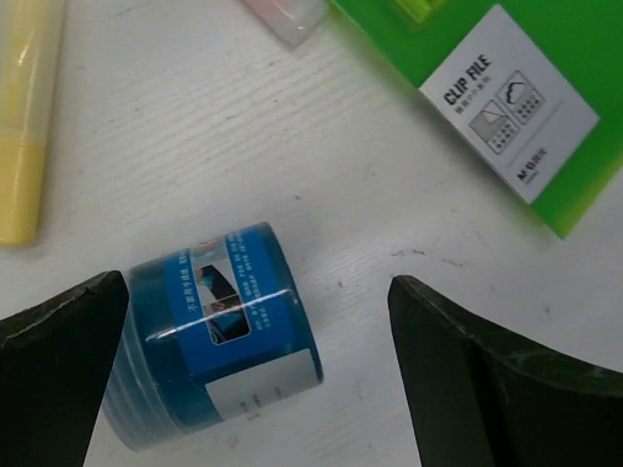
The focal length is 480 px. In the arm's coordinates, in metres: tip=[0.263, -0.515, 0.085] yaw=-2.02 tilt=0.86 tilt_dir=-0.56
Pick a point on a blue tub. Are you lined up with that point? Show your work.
Blue tub: at (214, 331)
Going straight down, the gripper lands at: (253, 282)
Offset right in the image: about -0.012 m
Offset up in the image: about -0.015 m
Image right, in the arm's axes = (cos(yaw), sin(yaw)) = (cos(-2.02), sin(-2.02)) = (-0.434, -0.901)
Image up, in the arm's axes = (-sin(yaw), cos(yaw)) = (0.901, -0.434)
Move = offset right * image right + offset up * image up = -0.012 * (-0.434, -0.901) + (-0.015) * (0.901, -0.434) = (-0.008, 0.017) m
Target = tip + move = (0.263, -0.515) + (-0.008, 0.017) = (0.255, -0.498) m
Distance to move = sqrt((-0.008)^2 + 0.017^2) = 0.019 m
Lined up (within 0.02 m)? 0.019 < 0.02, so yes
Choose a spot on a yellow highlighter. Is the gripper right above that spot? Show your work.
Yellow highlighter: at (11, 114)
Going straight down, the gripper lands at: (253, 282)
Offset right in the image: about -0.089 m
Offset up in the image: about 0.060 m
Image right, in the arm's axes = (cos(yaw), sin(yaw)) = (cos(-2.02), sin(-2.02)) = (-0.434, -0.901)
Image up, in the arm's axes = (-sin(yaw), cos(yaw)) = (0.901, -0.434)
Move = offset right * image right + offset up * image up = -0.089 * (-0.434, -0.901) + 0.060 * (0.901, -0.434) = (0.093, 0.054) m
Target = tip + move = (0.263, -0.515) + (0.093, 0.054) = (0.356, -0.461) m
Distance to move = sqrt(0.093^2 + 0.054^2) = 0.108 m
Lined up (within 0.02 m)? 0.108 >= 0.02, so no
